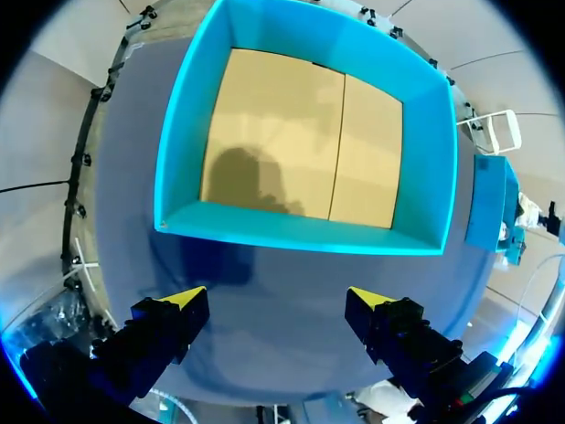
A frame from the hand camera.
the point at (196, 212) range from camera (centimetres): 20.6
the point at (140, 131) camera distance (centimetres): 24.4
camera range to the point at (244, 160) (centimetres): 28.3
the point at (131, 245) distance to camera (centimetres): 27.2
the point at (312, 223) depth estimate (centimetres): 26.5
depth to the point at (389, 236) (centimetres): 27.2
